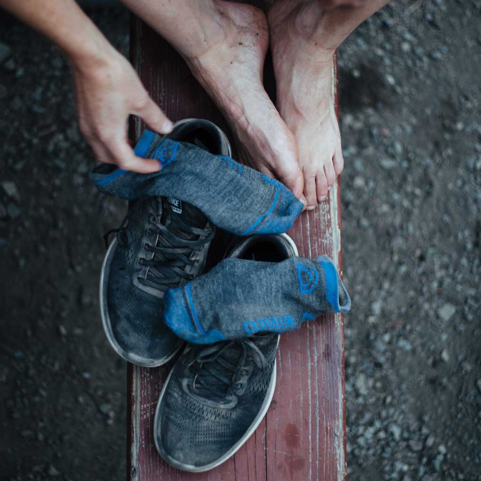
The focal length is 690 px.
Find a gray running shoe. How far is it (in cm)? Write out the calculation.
Position in the image: (156, 261)
Opposite edges: (123, 356), (204, 121)
Apparent span = √((204 - 123)² + (356 - 121)²) = 249 px
Actual span ≈ 28.0 cm
Distance = focal length · actual span / apparent span = 690 · 28.0 / 249 = 77.6 cm
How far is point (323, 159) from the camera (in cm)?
84.8
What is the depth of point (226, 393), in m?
0.785
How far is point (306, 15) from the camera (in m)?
0.802
